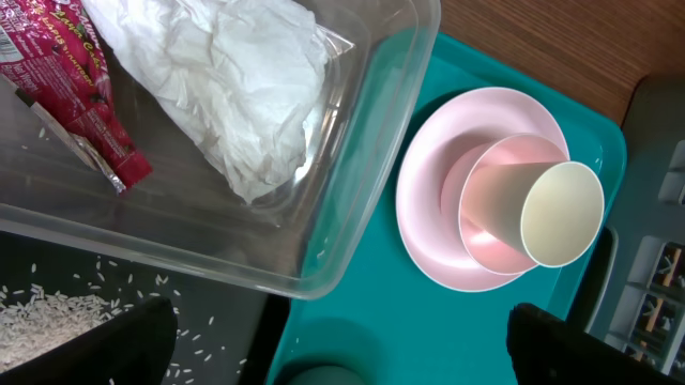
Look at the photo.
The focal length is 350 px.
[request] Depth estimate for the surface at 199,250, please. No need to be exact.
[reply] Approximately 27 centimeters.
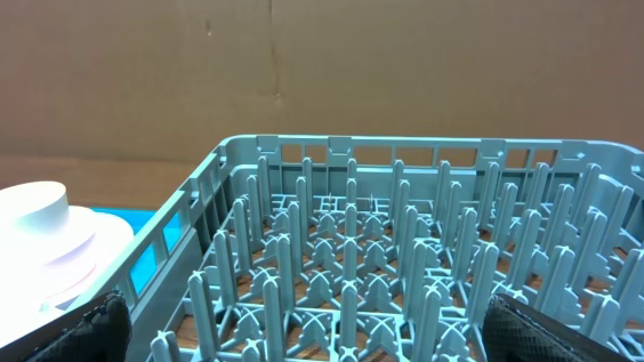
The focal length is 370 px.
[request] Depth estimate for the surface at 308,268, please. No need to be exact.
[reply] Approximately 39 centimeters.
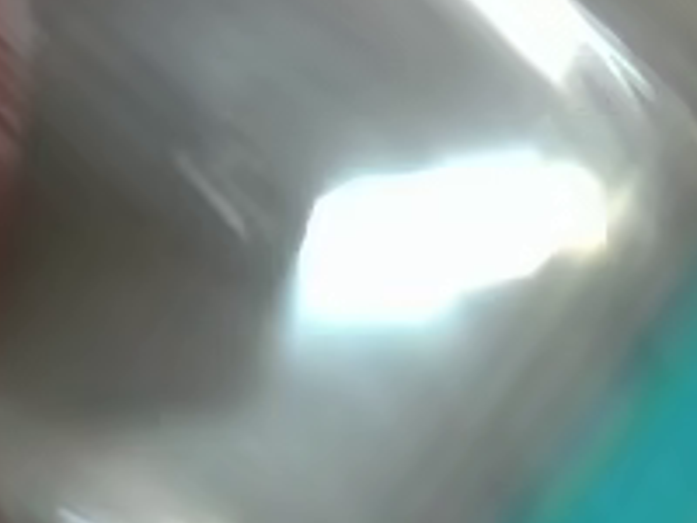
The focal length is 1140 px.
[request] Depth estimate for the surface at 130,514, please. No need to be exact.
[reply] Approximately 25 centimeters.
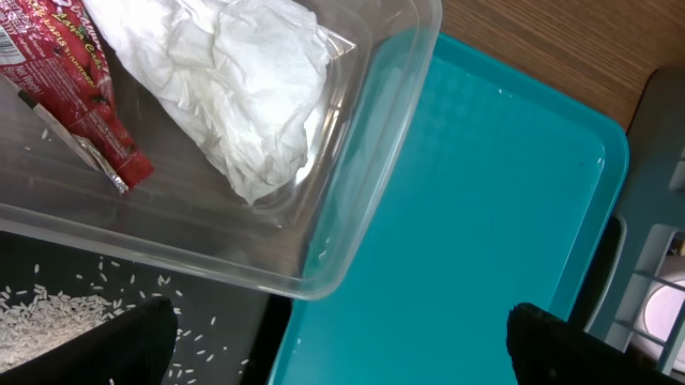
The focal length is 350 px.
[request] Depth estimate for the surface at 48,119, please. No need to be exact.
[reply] Approximately 20 centimeters.
